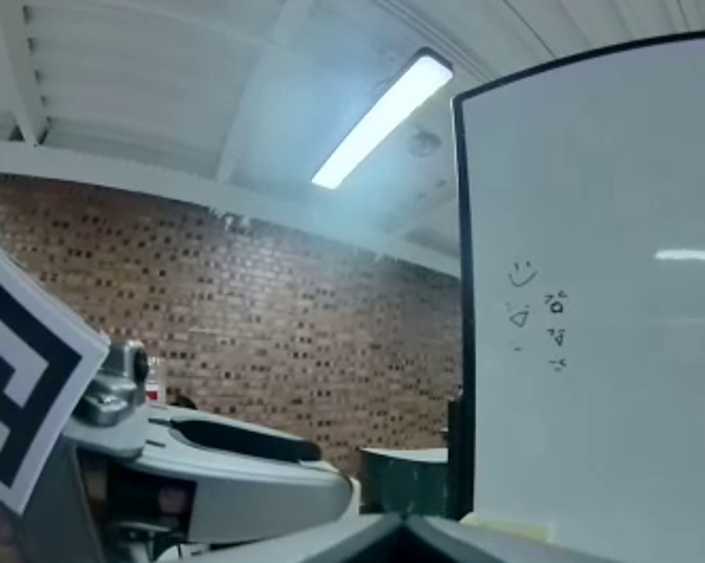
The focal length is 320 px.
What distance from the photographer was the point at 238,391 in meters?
2.187

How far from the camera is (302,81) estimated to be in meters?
1.867

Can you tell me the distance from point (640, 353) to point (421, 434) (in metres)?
2.878

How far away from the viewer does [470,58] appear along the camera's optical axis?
68.37 inches

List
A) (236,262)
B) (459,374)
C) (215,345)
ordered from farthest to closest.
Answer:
1. (459,374)
2. (236,262)
3. (215,345)

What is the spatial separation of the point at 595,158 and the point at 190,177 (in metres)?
2.692

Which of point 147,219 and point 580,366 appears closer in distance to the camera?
point 580,366

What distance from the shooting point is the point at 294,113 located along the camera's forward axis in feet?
6.845

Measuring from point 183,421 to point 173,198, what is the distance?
262.0cm

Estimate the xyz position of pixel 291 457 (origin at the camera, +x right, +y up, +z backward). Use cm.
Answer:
(-4.2, -10.8, -18.3)

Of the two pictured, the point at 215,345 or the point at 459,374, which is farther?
the point at 459,374

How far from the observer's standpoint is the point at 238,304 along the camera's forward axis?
2.376 metres

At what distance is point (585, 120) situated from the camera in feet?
1.337

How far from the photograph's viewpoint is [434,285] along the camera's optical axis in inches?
133.31

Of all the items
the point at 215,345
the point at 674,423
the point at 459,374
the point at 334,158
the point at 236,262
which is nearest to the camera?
the point at 674,423

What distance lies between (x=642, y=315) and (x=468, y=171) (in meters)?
0.360

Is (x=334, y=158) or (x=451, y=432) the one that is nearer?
(x=451, y=432)

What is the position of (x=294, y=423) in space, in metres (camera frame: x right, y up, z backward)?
(-0.474, -1.063, -2.300)

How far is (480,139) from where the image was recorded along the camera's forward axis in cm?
53.1

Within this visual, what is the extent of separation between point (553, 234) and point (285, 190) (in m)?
2.638

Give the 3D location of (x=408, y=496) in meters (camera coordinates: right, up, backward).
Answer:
(0.392, -1.642, -2.086)

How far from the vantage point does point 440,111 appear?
6.962ft

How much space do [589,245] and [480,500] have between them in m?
0.385
